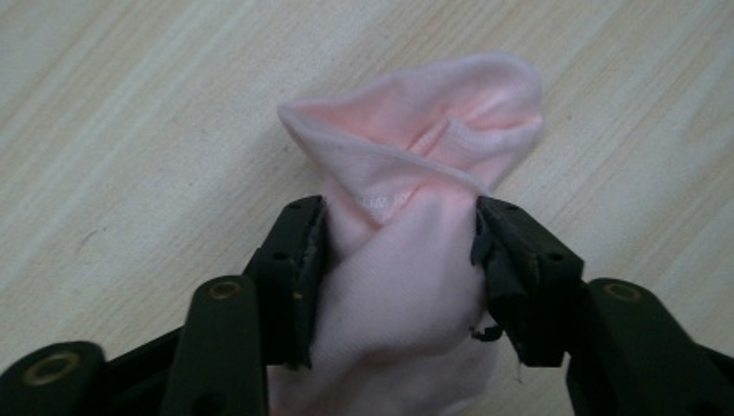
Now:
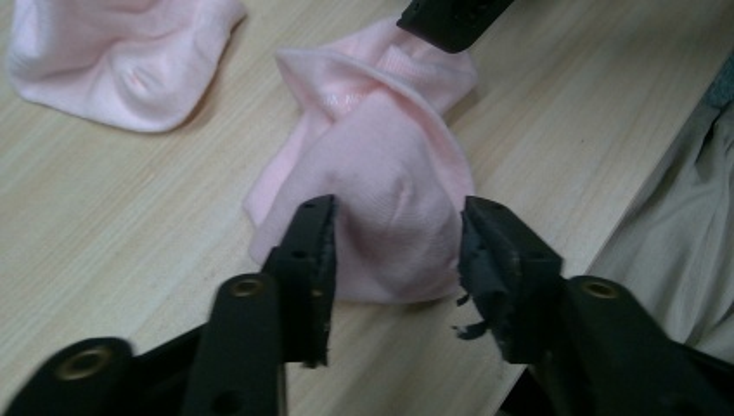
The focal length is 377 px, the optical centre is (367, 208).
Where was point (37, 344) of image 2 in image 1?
hidden
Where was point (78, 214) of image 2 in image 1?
[228, 187]
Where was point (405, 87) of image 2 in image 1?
moved
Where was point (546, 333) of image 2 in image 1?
on the gripper
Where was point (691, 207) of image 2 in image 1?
out of view
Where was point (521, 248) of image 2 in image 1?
on the gripper
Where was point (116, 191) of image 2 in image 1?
[275, 162]
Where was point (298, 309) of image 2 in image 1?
on the gripper
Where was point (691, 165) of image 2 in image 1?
out of view
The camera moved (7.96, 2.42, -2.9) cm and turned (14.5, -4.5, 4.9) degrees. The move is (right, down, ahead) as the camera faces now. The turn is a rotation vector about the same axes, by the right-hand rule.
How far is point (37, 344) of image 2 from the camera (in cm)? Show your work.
Same point in image 1: hidden, so can't triangulate
Depth ≈ 13.1 cm
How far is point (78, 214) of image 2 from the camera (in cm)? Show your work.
Same point in image 1: (228, 187)
Lens distortion: small
Without the rotation = (228, 187) rotated by (-14.5, 4.5, -4.9) degrees = (261, 293)
Parallax in x = 261 − 78 = 183 px
Pixels from centre = 261 − 367 = -106 px
Depth = (focal length × move right − pixels from centre × move ahead) ÷ parallax = (377 × 7.96 − (-106) × (-2.9)) ÷ 183 = (3000.92 − 307.4) ÷ 183 = 2693.52 ÷ 183 = 14.7 cm
